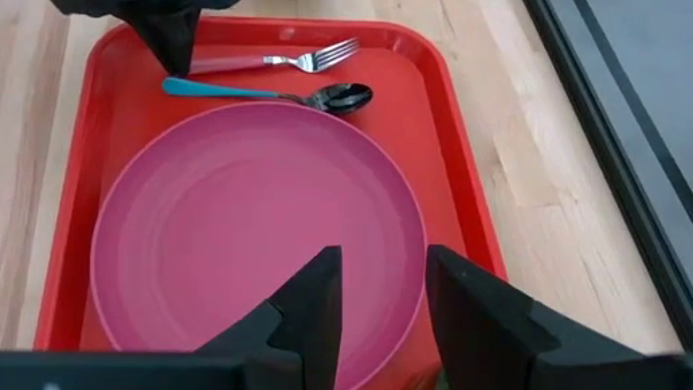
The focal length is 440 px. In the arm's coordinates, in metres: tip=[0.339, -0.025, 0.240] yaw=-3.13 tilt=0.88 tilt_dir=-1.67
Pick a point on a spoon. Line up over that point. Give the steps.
Spoon: at (340, 98)
Going straight down, the gripper lands at: (313, 373)
Error right in the picture ≈ 0.016 m
Error up in the picture ≈ 0.239 m
Picture right, in the arm's axes = (cos(yaw), sin(yaw)) = (cos(-3.13), sin(-3.13)) = (-1.000, -0.012)
Picture up, in the arm's axes = (-sin(yaw), cos(yaw)) = (0.012, -1.000)
Move = error right · picture right + error up · picture up = 0.016 · (-1.000, -0.012) + 0.239 · (0.012, -1.000) = (-0.013, -0.239) m
Goal = tip + move = (0.339, -0.025) + (-0.013, -0.239) = (0.326, -0.264) m
Distance to move = √((-0.013)² + (-0.239)²) = 0.239 m
Lined up to begin with (within 0.02 m)? 0.239 ≥ 0.02, so no
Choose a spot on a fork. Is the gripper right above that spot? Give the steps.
Fork: at (318, 59)
Going straight down, the gripper lands at: (313, 373)
Error right in the picture ≈ -0.006 m
Error up in the picture ≈ 0.299 m
Picture right, in the arm's axes = (cos(yaw), sin(yaw)) = (cos(-3.13), sin(-3.13)) = (-1.000, -0.012)
Picture up, in the arm's axes = (-sin(yaw), cos(yaw)) = (0.012, -1.000)
Move = error right · picture right + error up · picture up = -0.006 · (-1.000, -0.012) + 0.299 · (0.012, -1.000) = (0.010, -0.299) m
Goal = tip + move = (0.339, -0.025) + (0.010, -0.299) = (0.349, -0.324) m
Distance to move = √(0.010² + (-0.299)²) = 0.299 m
Lined up (within 0.02 m)? 0.299 ≥ 0.02, so no
